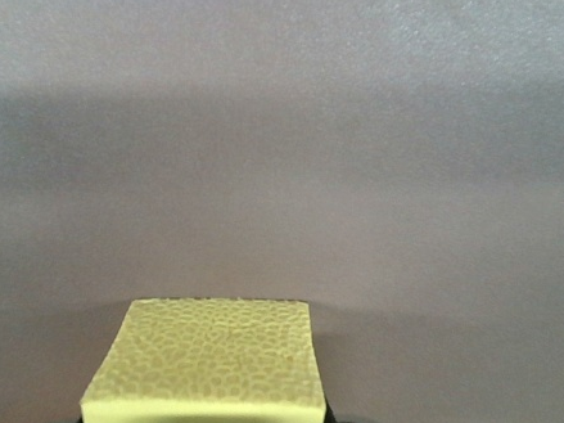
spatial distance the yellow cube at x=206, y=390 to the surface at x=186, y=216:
5.9 cm
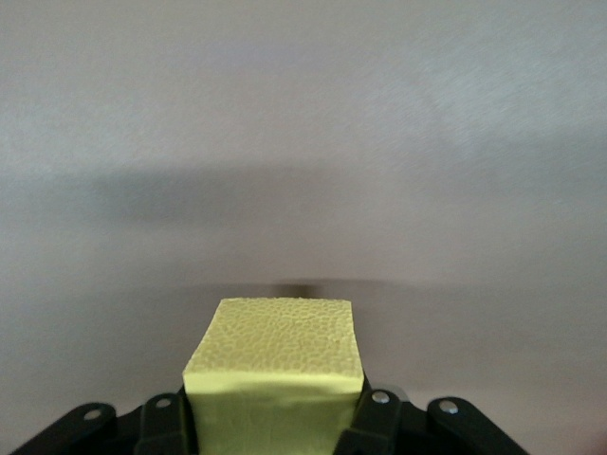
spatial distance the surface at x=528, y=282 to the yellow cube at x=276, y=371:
15.1 cm
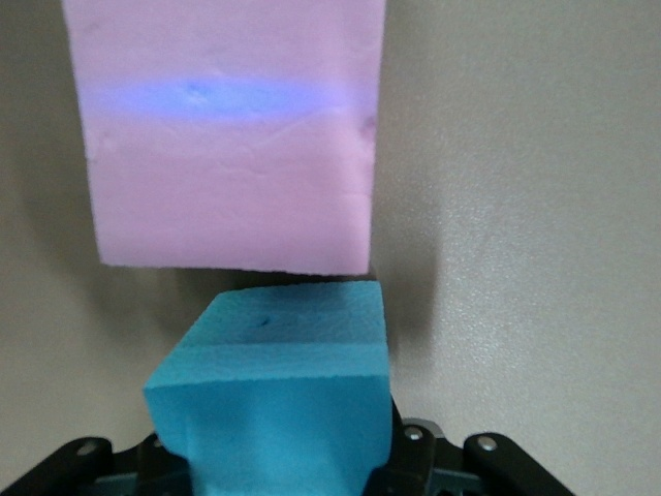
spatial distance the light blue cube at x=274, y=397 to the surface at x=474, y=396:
9.7 cm
